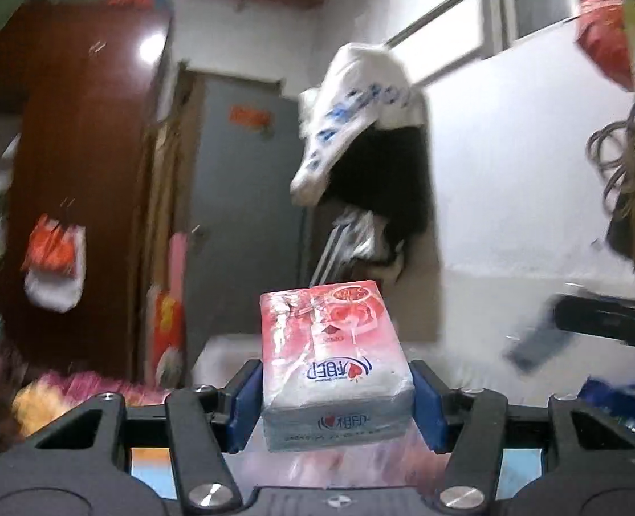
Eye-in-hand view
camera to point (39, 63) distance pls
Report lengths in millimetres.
1957
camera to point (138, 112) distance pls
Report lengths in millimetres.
2200
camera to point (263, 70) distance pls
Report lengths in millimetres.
2975
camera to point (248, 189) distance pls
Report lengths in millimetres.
2765
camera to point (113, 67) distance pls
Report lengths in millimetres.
2123
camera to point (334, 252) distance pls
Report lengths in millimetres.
2005
